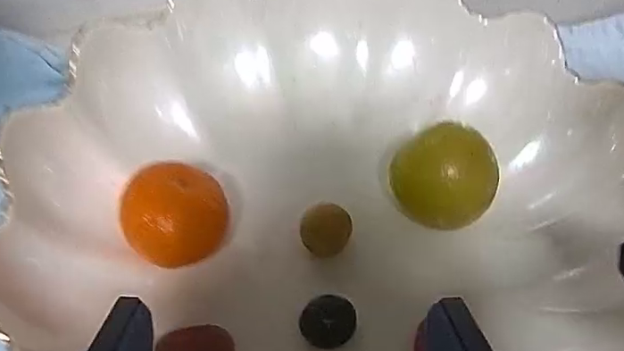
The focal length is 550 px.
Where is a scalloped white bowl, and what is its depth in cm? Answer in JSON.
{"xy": [207, 61], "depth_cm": 26.9}
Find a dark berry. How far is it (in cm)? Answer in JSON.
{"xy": [328, 321], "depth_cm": 20.5}
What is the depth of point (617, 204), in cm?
21.0
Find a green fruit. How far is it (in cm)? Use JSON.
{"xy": [444, 174], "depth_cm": 21.7}
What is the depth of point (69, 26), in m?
0.281
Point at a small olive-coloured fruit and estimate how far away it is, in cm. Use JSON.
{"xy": [325, 228], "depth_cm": 22.7}
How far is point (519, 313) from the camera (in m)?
0.216
